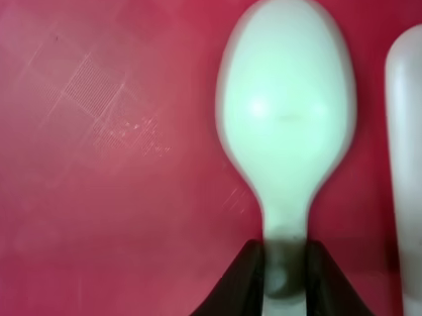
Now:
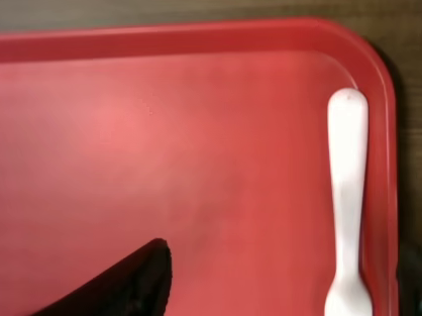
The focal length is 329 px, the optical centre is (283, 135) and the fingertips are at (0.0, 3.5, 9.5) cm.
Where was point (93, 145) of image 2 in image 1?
out of view
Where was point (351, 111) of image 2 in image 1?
out of view
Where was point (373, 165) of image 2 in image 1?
out of view
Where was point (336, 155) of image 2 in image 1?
[407, 164]
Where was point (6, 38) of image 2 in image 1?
out of view
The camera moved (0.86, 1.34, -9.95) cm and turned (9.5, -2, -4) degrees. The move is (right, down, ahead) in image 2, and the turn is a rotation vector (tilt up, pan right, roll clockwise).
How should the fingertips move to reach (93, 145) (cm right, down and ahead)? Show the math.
In image 1: out of view, so can't triangulate
Estimated depth: about 20.2 cm
Right of the camera = (x - centre x) * depth / focal length = (93 - 283) * 20.2 / 329 = -11.7 cm
Down from the camera = (y - centre y) * depth / focal length = (145 - 135) * 20.2 / 329 = 0.6 cm
Offset = (right, down, depth) - fingertips = (-11.7, 0.6, 20.2) - (0.0, 3.5, 9.5) = (-11.7, -2.9, 10.7) cm
Between the fingers? no
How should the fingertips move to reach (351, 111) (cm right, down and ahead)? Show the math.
In image 1: out of view, so can't triangulate
Estimated depth: about 17.8 cm
Right of the camera = (x - centre x) * depth / focal length = (351 - 283) * 17.8 / 329 = 3.7 cm
Down from the camera = (y - centre y) * depth / focal length = (111 - 135) * 17.8 / 329 = -1.3 cm
Offset = (right, down, depth) - fingertips = (3.7, -1.3, 17.8) - (0.0, 3.5, 9.5) = (3.7, -4.8, 8.3) cm
Between the fingers? no
